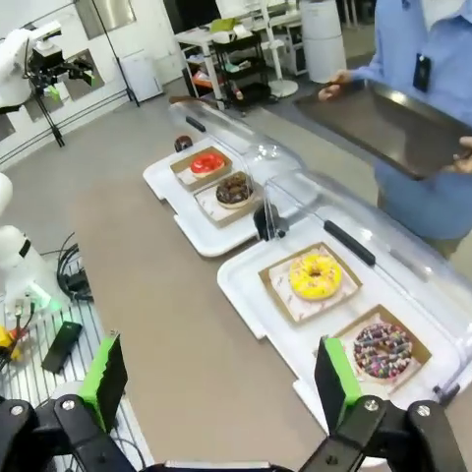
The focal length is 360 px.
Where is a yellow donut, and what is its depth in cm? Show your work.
Position in the image: (316, 272)
Opposite edges: (289, 277), (341, 277)
Size in the image = 341 - 289 = 52 px
True size: about 9.2 cm
Distance from the camera = focal length * true size / size in the image = 360 * 9.2 / 52 = 63.7 cm
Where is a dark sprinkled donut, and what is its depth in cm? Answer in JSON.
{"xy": [383, 346], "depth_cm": 45.9}
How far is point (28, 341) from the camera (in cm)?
90.7
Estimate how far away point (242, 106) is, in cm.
303.7
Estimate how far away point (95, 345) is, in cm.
84.6
